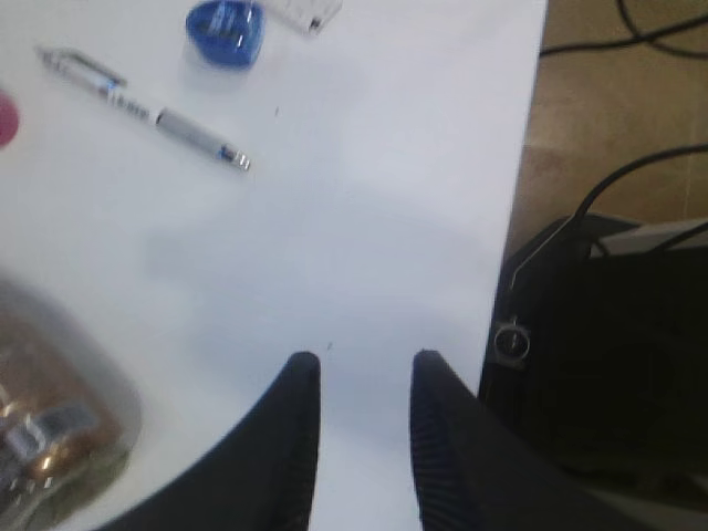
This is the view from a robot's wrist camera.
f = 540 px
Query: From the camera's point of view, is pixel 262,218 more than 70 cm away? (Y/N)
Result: N
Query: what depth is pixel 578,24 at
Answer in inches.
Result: 48 in
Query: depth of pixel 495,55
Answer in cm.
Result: 30 cm
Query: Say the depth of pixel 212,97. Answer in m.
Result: 0.30 m
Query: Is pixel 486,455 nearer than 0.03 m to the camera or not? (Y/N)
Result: N
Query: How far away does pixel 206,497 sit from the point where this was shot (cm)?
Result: 7 cm
